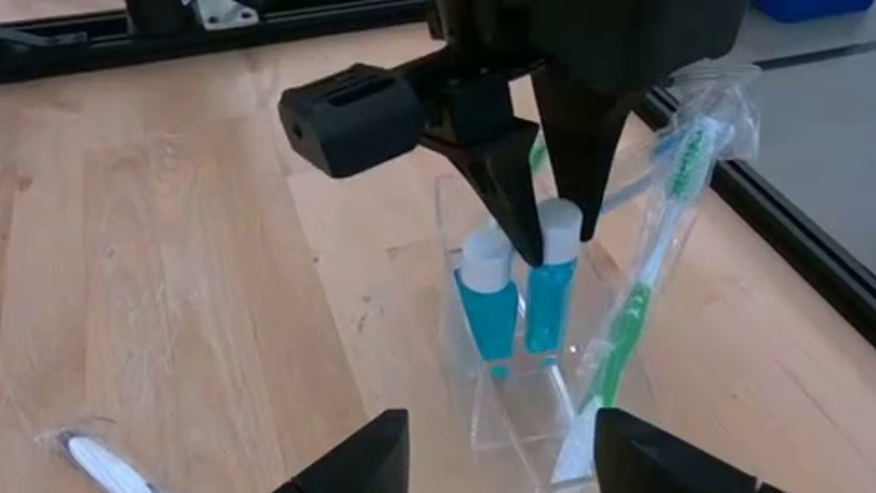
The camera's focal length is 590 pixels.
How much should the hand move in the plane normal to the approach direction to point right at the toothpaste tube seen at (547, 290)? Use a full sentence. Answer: In the end effector's frame, pointing the fingers straight at the toothpaste tube seen at (547, 290) calls for a shift of 1.4 in to the right and 0.9 in down.
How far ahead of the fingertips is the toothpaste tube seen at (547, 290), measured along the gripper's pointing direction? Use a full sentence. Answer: The forward distance from the fingertips along the gripper's pointing direction to the toothpaste tube seen at (547, 290) is 6.5 in.
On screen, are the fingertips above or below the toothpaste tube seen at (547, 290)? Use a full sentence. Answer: The fingertips appear below the toothpaste tube seen at (547, 290) in the photo.
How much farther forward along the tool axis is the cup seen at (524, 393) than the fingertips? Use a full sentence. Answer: Projected onto the approach axis, the distance from the fingertips to the cup seen at (524, 393) comes to 7.7 in.
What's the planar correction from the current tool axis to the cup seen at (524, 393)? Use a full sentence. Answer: The sideways and vertical offset from the gripper's axis to the cup seen at (524, 393) is 1.3 in to the right and 3.6 in down.
